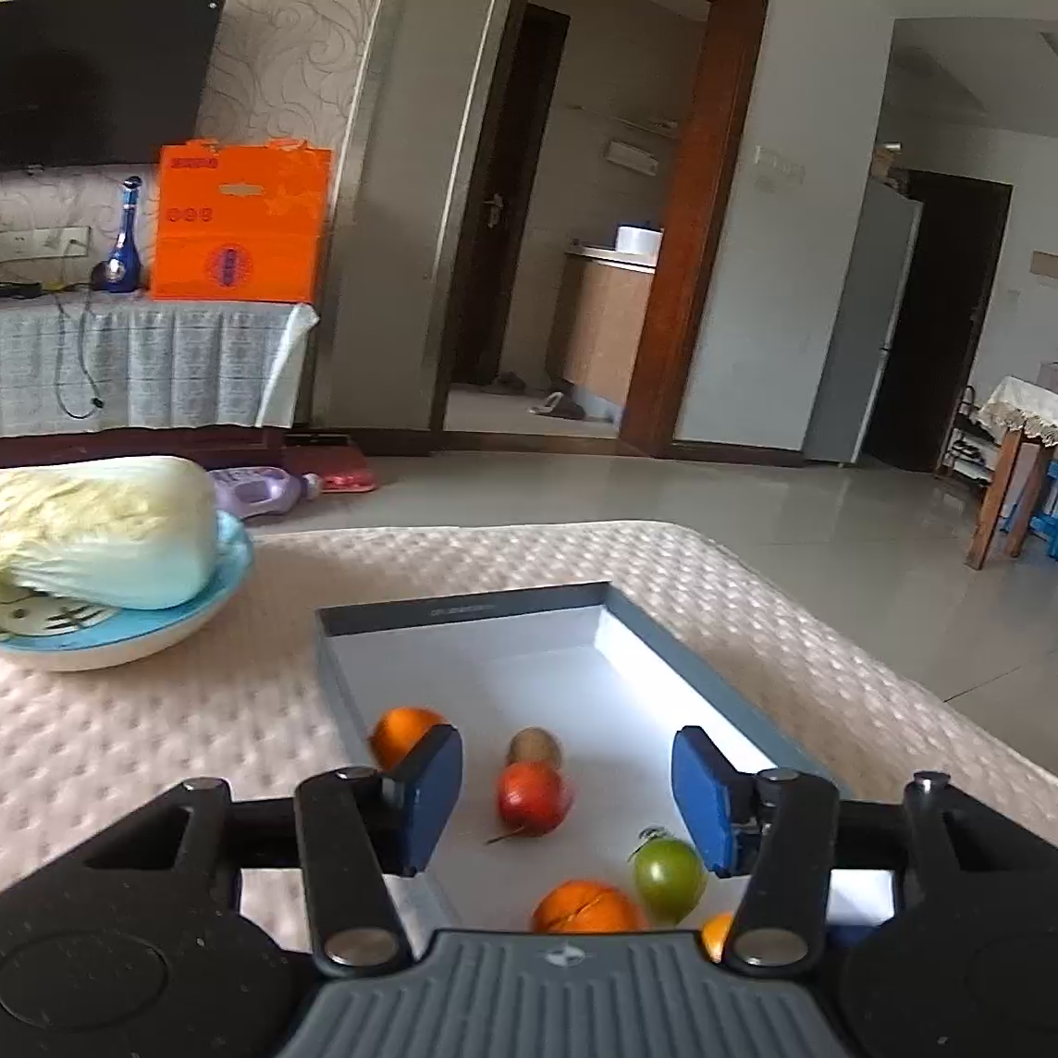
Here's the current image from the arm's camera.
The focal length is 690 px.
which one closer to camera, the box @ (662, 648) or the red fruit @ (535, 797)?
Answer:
red fruit
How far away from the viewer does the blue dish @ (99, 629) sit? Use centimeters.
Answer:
31.4
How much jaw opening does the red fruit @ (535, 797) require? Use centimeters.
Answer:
3.0
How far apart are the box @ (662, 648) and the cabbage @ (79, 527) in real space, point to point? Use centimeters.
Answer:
31.9
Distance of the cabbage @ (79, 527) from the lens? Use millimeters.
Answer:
296
